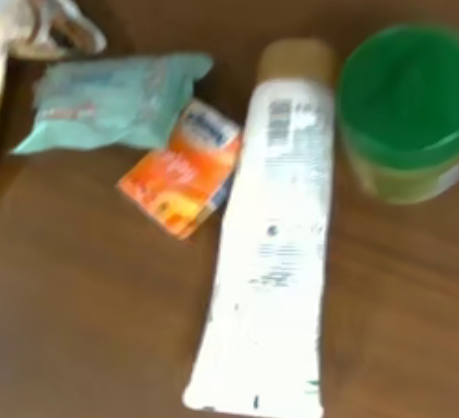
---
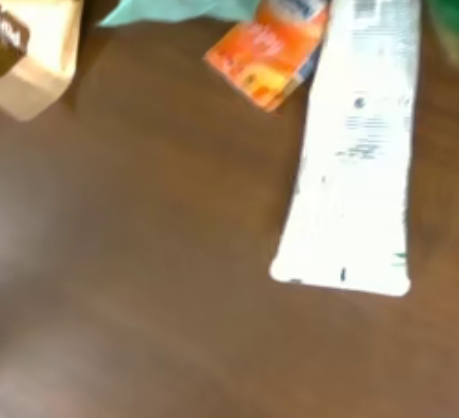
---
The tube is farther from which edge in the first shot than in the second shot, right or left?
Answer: right
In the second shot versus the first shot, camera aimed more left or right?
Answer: left
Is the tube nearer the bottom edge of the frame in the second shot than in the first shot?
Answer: no
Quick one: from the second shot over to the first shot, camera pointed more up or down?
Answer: up
